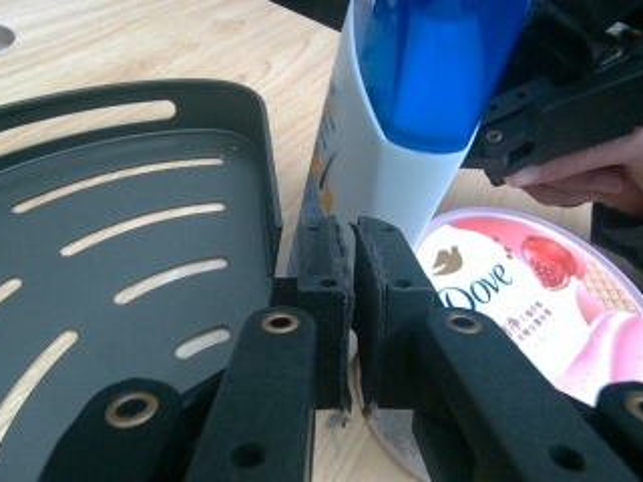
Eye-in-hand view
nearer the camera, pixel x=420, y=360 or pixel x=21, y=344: pixel x=420, y=360
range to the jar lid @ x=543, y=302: 15.7cm
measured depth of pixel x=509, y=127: 15.6cm
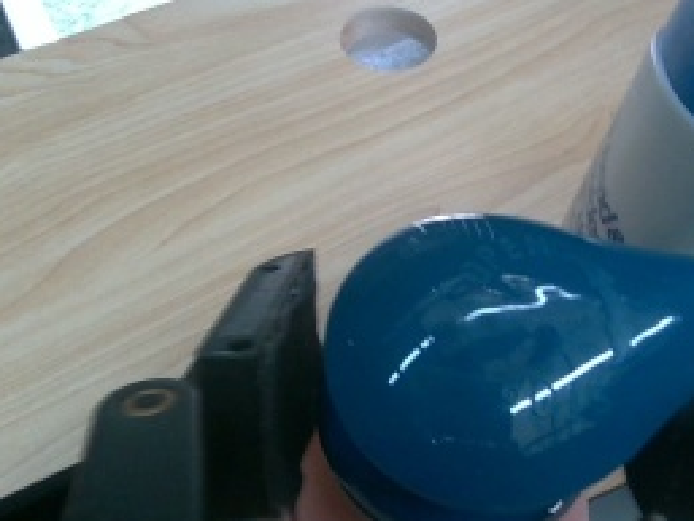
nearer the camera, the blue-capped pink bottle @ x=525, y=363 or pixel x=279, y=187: the blue-capped pink bottle @ x=525, y=363
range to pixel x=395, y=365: 7.3cm
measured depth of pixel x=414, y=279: 7.8cm
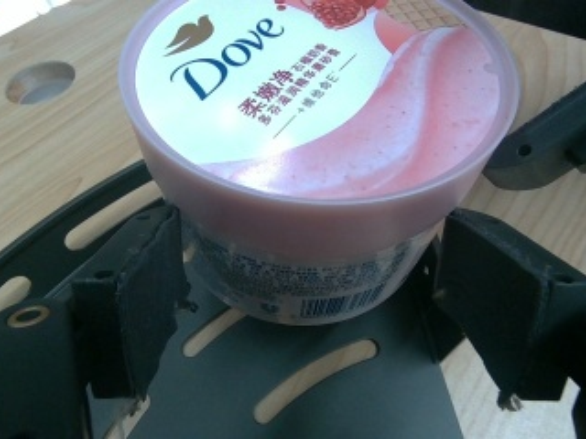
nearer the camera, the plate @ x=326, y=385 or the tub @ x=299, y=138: the tub
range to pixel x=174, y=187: 7.9cm
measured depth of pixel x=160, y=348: 8.1cm
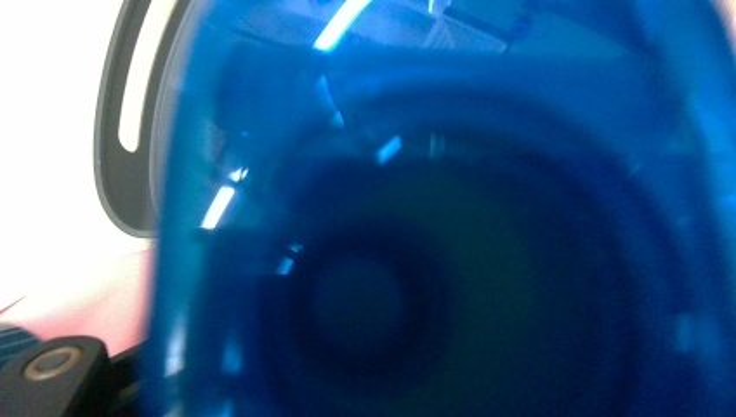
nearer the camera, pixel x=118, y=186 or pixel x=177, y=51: pixel x=118, y=186
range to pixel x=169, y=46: 20.2cm
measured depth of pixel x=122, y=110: 17.6cm
